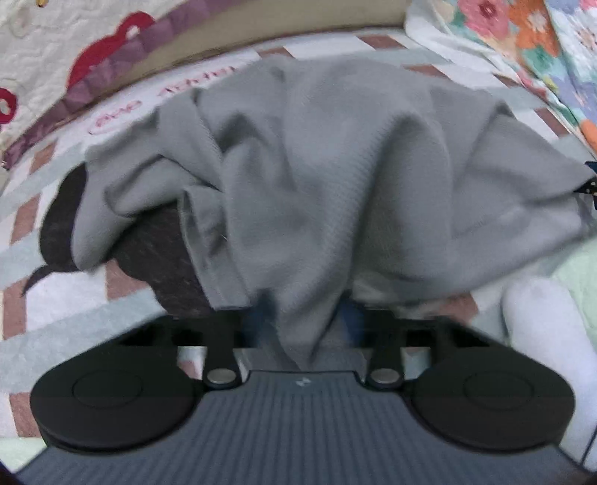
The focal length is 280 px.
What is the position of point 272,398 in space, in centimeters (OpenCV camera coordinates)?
(-0.7, 3.6, 5.3)

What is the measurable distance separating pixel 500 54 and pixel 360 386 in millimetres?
702

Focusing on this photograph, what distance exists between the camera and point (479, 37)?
393 mm

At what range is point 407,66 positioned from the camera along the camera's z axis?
0.346 m

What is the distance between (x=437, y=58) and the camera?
36.7 cm

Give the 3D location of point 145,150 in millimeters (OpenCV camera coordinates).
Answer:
(-160, -88, 240)

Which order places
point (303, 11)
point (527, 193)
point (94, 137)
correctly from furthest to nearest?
point (303, 11) > point (94, 137) > point (527, 193)

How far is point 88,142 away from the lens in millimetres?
289

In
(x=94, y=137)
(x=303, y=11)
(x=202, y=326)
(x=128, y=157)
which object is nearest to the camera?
(x=202, y=326)

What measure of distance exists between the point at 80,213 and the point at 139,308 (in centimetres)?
11.6

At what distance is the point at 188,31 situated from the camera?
0.331 meters

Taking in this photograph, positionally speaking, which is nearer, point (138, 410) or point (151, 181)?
point (138, 410)

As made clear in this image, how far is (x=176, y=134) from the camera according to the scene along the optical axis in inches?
8.45

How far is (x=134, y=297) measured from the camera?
0.190m

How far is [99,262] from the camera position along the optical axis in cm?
20.3

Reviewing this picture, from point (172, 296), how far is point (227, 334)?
134 millimetres

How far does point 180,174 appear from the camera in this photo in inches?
8.84

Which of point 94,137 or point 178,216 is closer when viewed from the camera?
point 178,216

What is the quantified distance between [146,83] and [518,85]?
66.8 cm

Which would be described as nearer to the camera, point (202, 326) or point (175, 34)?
point (202, 326)

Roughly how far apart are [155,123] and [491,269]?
343mm

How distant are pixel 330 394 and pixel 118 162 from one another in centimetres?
29.4

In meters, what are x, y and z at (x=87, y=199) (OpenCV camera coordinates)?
(-0.210, -0.036, 0.208)
